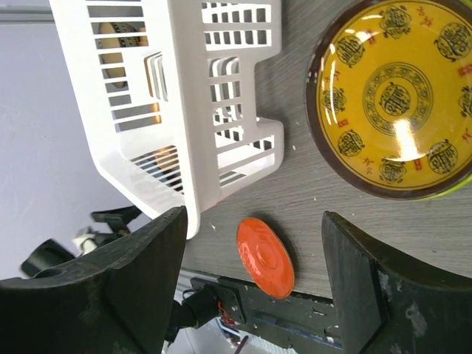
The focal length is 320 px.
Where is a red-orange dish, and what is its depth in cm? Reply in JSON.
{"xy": [265, 256], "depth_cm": 45.9}
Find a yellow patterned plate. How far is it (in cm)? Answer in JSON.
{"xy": [405, 99], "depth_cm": 23.4}
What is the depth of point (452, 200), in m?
0.246
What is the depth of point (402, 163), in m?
0.251
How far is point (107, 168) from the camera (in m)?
0.463
